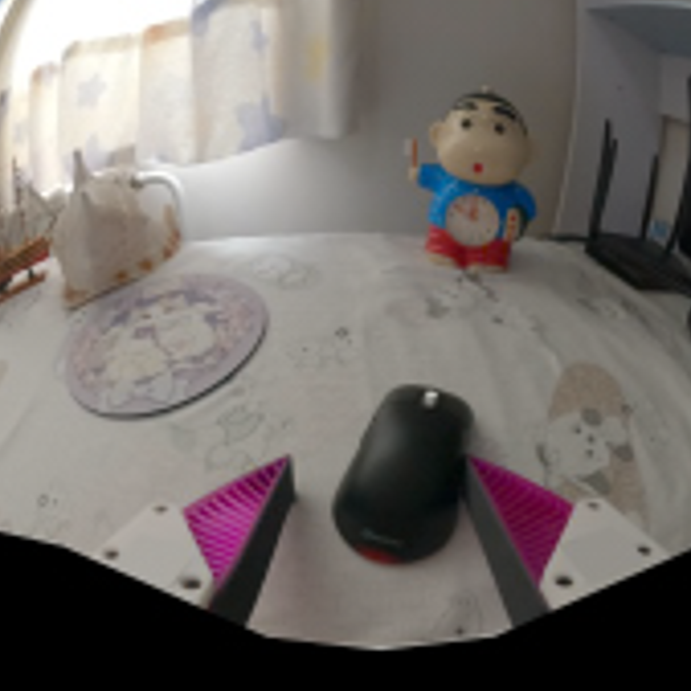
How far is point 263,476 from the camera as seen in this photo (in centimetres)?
13.9

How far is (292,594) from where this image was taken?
148mm

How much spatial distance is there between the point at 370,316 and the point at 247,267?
0.598 ft

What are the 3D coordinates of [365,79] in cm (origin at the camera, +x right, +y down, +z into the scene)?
(2.6, -50.4, 54.3)

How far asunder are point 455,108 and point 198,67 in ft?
1.437

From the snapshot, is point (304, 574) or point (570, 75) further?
point (570, 75)

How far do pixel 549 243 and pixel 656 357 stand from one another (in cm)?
29.5

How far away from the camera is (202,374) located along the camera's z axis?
0.902ft

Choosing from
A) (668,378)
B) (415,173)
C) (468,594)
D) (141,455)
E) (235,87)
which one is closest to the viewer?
(468,594)

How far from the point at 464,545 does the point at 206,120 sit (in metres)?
0.650

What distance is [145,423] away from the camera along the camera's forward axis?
234 mm

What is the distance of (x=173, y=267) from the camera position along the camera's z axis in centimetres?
43.0

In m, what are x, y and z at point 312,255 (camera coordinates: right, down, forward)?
(-0.043, -0.115, 0.448)

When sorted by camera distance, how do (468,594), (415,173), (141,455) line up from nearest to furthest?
(468,594) < (141,455) < (415,173)

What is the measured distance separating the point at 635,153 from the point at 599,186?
14.05 inches

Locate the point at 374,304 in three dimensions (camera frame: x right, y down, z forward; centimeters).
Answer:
(2.8, -4.1, 35.5)

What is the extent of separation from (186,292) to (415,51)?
593mm

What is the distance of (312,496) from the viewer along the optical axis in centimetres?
19.7

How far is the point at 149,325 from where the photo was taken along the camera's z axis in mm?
329

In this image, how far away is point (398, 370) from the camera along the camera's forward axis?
281 millimetres

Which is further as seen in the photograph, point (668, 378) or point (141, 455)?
point (668, 378)

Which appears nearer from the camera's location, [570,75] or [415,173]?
[415,173]

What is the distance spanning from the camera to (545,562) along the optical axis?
7.0 centimetres
